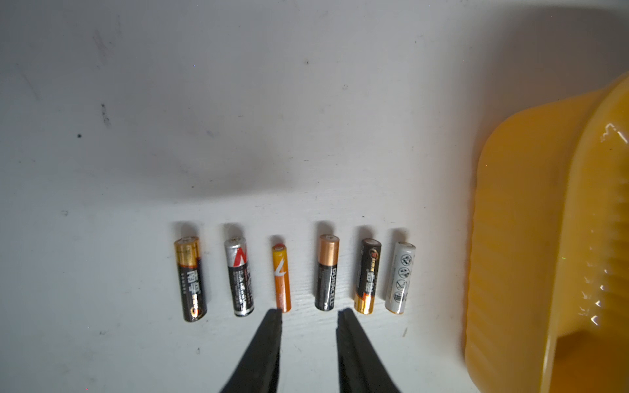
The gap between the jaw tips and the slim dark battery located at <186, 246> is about nine centimetres.
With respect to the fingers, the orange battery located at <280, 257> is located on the left.
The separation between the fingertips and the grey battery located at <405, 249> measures nine centimetres.
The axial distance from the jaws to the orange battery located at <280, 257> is five centimetres.
